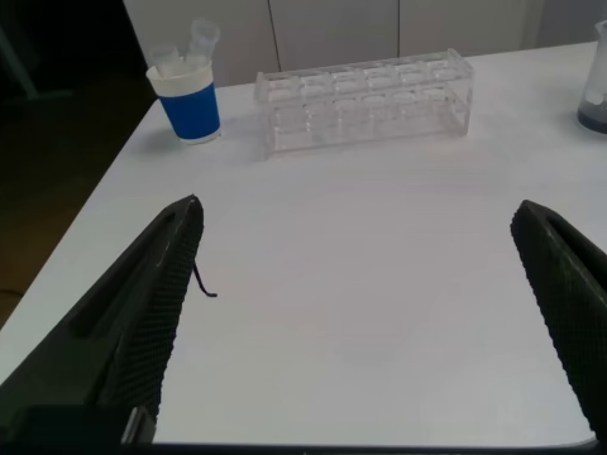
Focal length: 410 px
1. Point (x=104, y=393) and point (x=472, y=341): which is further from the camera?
point (x=472, y=341)
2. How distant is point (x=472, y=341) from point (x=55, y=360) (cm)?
25.7
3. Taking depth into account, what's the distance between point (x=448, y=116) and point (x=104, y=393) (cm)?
46.8
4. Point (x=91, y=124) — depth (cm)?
260.4
